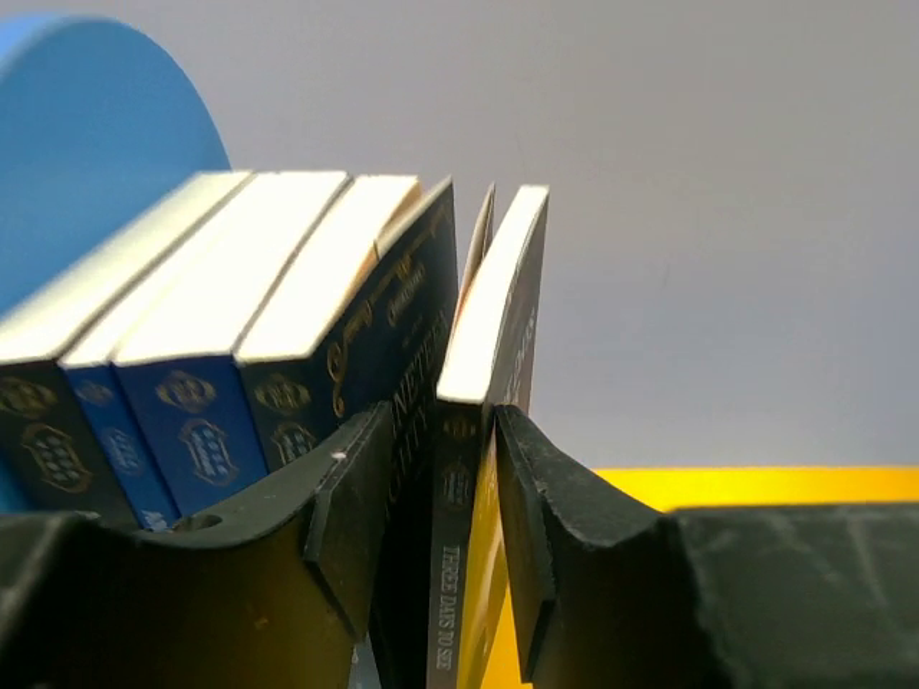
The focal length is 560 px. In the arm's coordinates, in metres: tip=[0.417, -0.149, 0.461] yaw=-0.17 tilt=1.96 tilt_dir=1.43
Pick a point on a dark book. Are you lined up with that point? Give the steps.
Dark book: pixel (496, 302)
Where the gripper would land if lowered vertically: (441, 413)
Error right in the picture: about 0.012 m
Error up in the picture: about 0.010 m
Picture right, in the arm's axes = (cos(yaw), sin(yaw)) = (cos(-0.17), sin(-0.17)) = (0.986, -0.169)
Picture up, in the arm's axes = (-sin(yaw), cos(yaw)) = (0.169, 0.986)
Move = error right * picture right + error up * picture up = 0.012 * (0.986, -0.169) + 0.010 * (0.169, 0.986) = (0.014, 0.008) m
Target = tip + move = (0.417, -0.149) + (0.014, 0.008) = (0.431, -0.141) m
Distance to move = sqrt(0.014^2 + 0.008^2) = 0.016 m
Lined up (within 0.02 m)? 0.016 < 0.02, so yes
